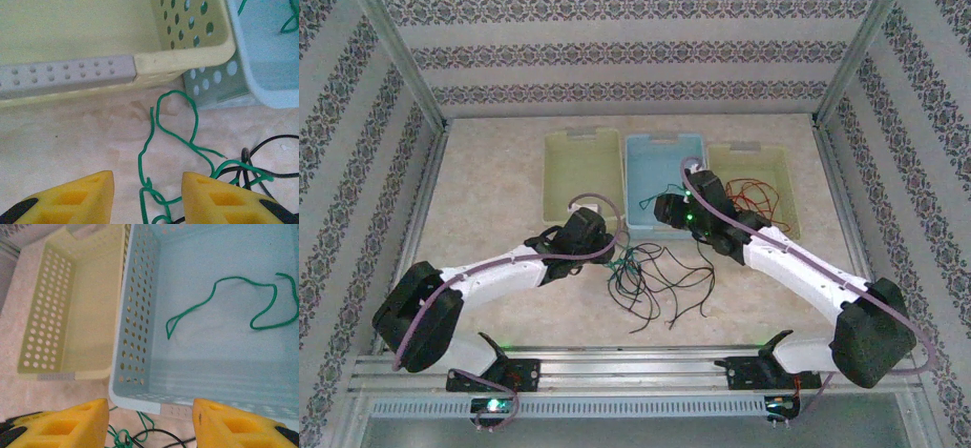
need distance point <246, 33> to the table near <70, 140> 22.7 centimetres
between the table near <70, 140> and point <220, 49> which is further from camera the table near <70, 140>
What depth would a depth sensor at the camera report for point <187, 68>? 9.4 centimetres
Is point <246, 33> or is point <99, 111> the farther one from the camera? point <246, 33>
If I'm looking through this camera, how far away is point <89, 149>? 15.1 centimetres
